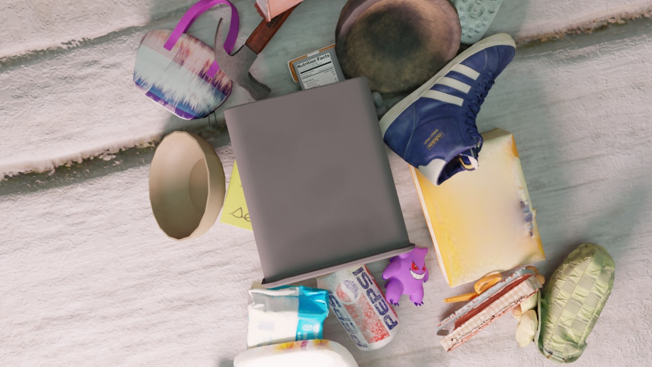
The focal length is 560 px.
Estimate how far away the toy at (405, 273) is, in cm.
84.5
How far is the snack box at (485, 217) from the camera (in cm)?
81.4
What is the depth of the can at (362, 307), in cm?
84.2
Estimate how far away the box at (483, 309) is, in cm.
82.7
